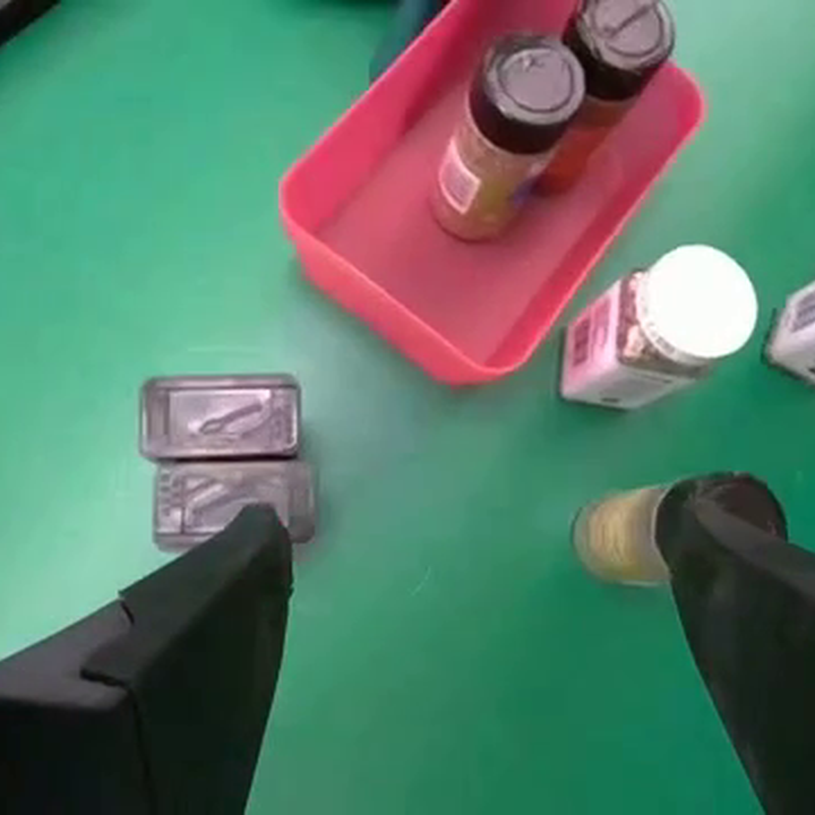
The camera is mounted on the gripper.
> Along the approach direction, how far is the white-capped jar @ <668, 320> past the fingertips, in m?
About 0.179 m.
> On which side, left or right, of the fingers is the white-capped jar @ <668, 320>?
For the white-capped jar @ <668, 320>, it's right.
